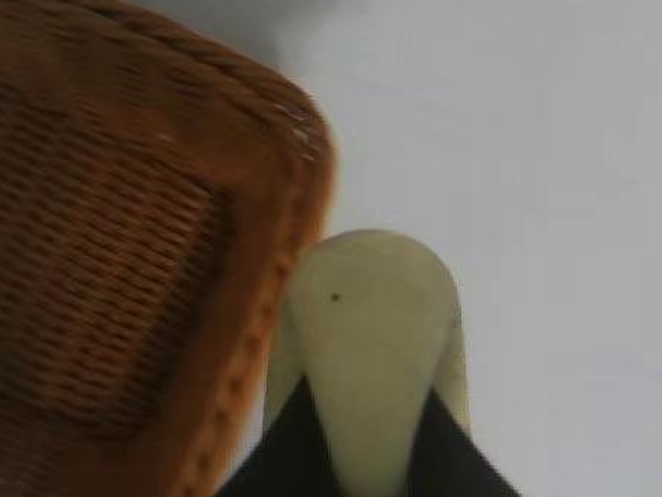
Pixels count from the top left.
how far is it the basket at 72,249 to point 357,183 Answer: 4.8 in
Give the depth of the basket at 72,249 relative to the camera. Answer: 12.9 in
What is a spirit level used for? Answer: It checks whether a surface is perfectly horizontal or vertical.
Please tell me the depth of point 596,397 as seen from the camera. Answer: 12.4 in
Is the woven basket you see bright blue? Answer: No, it's brown.
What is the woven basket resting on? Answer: A pale, whitish surface.
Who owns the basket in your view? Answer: I can't tell from the photo.
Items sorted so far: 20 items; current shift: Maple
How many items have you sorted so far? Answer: 20 items.
Along the viewing direction, how far away is point 436,190? Answer: 12.8 in
